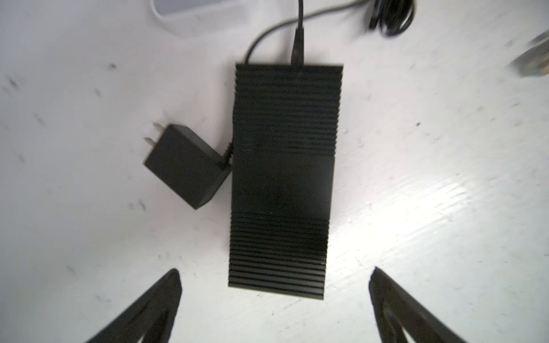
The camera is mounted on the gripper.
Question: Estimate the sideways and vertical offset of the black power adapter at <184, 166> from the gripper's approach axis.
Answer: left by 0.061 m, up by 0.028 m

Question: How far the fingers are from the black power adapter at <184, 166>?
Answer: approx. 0.090 m

